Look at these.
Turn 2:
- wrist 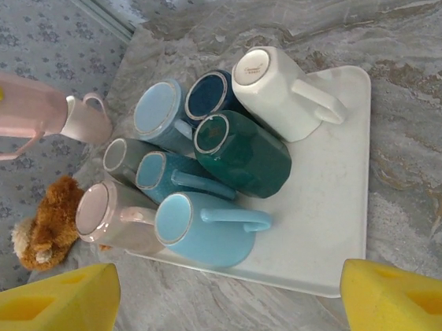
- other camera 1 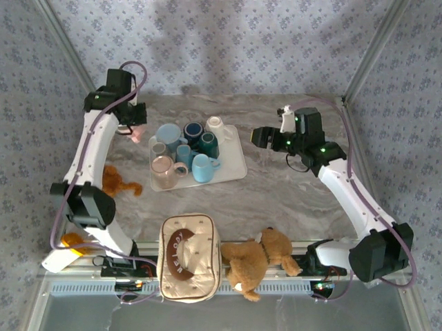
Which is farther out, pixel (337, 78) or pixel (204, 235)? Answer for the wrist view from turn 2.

Pixel (337, 78).

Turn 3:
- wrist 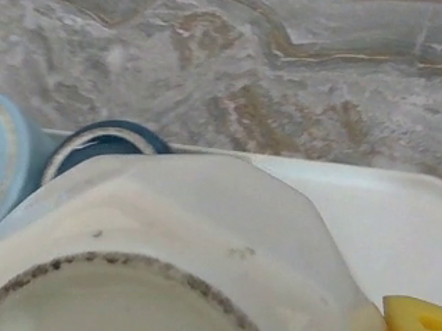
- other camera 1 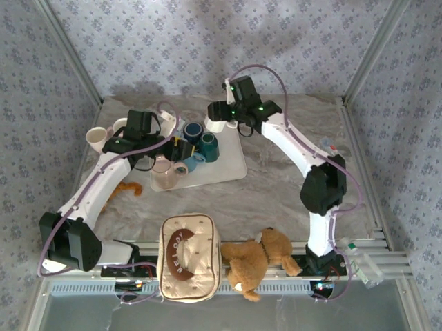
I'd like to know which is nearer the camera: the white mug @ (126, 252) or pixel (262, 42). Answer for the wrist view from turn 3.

The white mug @ (126, 252).

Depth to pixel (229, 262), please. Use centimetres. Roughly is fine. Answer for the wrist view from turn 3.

Approx. 7 cm.

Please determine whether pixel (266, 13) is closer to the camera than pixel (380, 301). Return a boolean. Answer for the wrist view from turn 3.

False

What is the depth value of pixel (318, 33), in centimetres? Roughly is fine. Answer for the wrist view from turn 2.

Approx. 43 cm.

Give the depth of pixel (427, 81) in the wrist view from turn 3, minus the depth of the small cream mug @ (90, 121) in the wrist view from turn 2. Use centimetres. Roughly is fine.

-29 cm.

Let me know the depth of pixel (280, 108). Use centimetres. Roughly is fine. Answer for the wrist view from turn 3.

Approx. 36 cm.

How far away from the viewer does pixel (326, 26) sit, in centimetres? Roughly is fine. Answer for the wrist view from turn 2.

Approx. 43 cm.

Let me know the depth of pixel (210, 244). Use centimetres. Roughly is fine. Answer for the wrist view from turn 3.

Approx. 7 cm.

